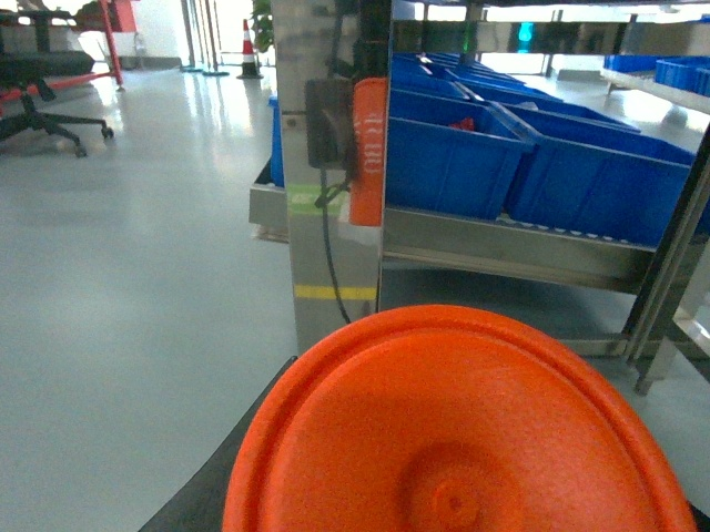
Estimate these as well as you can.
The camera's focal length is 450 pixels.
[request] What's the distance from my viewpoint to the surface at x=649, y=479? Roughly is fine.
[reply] Around 7 centimeters.
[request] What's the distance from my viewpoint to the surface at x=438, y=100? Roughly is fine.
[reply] Around 108 centimeters.
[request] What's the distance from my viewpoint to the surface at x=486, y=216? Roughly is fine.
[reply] Around 88 centimeters.
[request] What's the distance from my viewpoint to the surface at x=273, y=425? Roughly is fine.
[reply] Around 8 centimeters.
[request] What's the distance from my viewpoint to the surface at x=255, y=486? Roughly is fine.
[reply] Around 7 centimeters.
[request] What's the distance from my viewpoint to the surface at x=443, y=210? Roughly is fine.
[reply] Around 88 centimeters.
